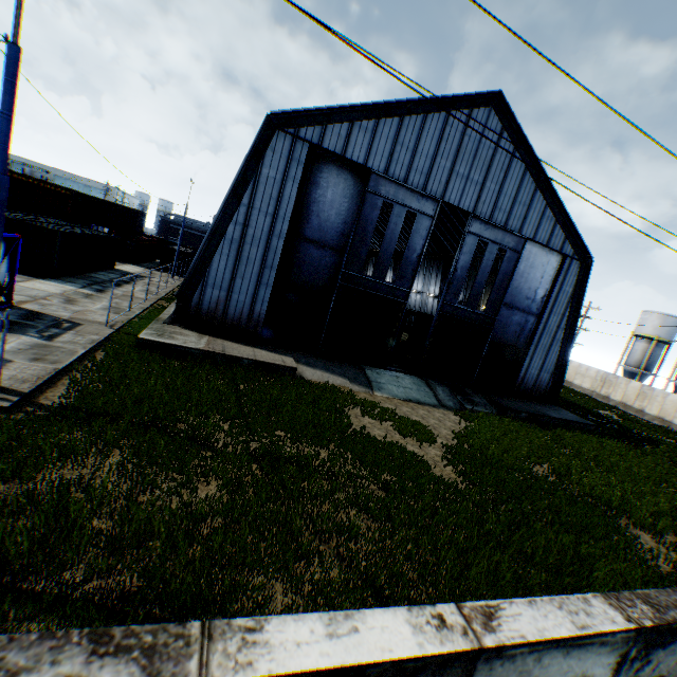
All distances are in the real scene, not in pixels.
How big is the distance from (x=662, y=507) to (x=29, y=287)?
101ft

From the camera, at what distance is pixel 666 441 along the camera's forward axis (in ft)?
94.6

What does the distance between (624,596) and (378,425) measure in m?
11.8

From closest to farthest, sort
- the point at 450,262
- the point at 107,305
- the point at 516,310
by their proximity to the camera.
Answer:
the point at 107,305, the point at 516,310, the point at 450,262

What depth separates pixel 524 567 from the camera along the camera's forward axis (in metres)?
7.46

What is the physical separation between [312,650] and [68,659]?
84cm

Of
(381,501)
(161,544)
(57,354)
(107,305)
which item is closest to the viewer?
(161,544)

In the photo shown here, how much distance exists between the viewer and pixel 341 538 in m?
7.02

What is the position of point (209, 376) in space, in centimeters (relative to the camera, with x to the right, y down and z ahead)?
(-491, 143, 1292)

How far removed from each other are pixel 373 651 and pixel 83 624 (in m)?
5.09

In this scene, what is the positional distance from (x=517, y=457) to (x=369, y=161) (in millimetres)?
16089

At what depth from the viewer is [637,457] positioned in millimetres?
19953

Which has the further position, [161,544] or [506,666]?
[161,544]

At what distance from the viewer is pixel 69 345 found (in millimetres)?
12266

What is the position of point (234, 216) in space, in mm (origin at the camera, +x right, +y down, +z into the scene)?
(-5180, -6074, 16828)

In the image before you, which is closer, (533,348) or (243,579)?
(243,579)

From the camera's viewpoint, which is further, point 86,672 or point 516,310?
point 516,310

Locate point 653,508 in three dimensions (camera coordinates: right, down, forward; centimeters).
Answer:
(1219, 658, 1312)

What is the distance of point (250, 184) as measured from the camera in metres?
16.7

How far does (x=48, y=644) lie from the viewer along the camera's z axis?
112cm

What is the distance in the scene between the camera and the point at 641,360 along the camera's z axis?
4391 cm

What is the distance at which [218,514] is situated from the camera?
641 cm

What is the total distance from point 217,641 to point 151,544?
18.3 feet
